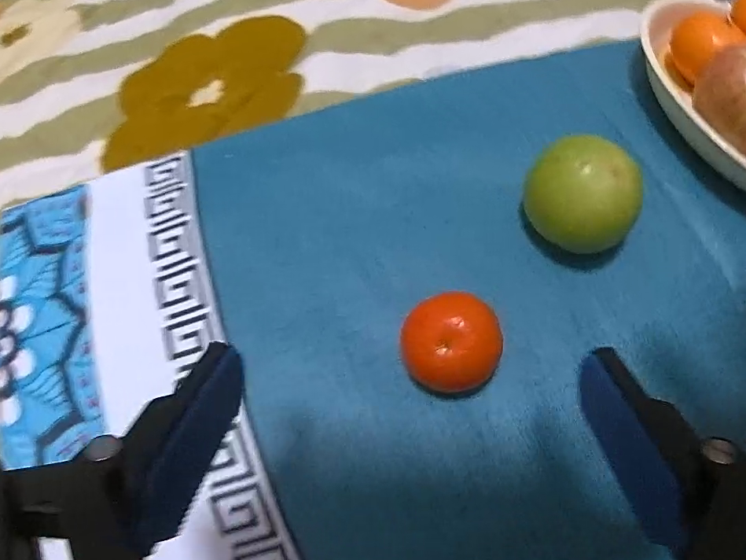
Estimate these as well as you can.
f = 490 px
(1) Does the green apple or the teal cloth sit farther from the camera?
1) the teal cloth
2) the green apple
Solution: 2)
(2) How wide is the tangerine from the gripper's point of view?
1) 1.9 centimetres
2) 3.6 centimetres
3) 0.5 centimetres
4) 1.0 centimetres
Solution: 2)
